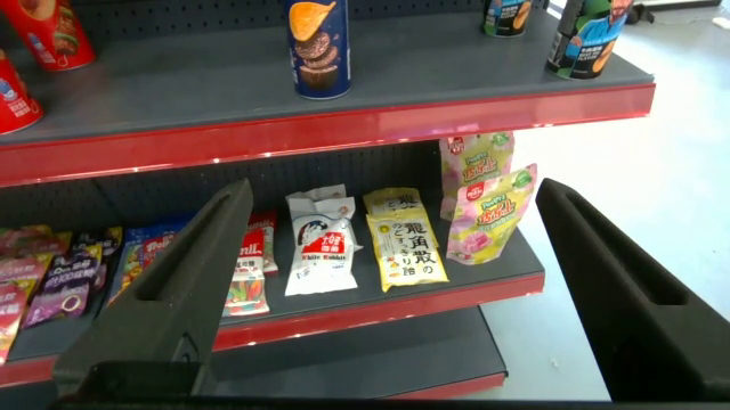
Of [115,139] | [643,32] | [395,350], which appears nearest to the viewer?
[115,139]

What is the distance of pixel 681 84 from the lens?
2397 mm

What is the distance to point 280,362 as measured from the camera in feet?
3.42

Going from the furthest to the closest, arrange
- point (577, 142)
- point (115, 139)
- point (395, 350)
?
point (577, 142) → point (395, 350) → point (115, 139)

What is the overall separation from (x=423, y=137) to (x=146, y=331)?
0.39 metres

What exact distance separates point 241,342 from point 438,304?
1.271 feet

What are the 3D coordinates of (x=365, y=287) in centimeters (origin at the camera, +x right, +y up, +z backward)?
(0.3, -16.3, -73.9)

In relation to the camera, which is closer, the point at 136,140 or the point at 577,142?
the point at 136,140

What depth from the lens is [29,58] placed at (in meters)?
0.55

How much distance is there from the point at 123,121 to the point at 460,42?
0.45 metres

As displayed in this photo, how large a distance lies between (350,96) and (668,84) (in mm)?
2883

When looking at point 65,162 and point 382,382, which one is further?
point 382,382

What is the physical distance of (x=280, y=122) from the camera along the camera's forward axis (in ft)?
1.30

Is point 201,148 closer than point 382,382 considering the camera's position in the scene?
Yes

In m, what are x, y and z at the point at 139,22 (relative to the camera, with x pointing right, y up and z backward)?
(-0.354, 0.290, -0.585)

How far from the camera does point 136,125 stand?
1.283ft

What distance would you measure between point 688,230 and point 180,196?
6.692 feet

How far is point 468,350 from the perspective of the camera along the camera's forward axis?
1067mm

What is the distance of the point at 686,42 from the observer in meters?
2.74

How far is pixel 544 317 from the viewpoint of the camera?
1353 millimetres

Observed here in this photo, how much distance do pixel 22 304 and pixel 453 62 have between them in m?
0.88

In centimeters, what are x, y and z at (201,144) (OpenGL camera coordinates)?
(-17.5, 6.6, -40.0)

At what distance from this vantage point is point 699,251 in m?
1.59
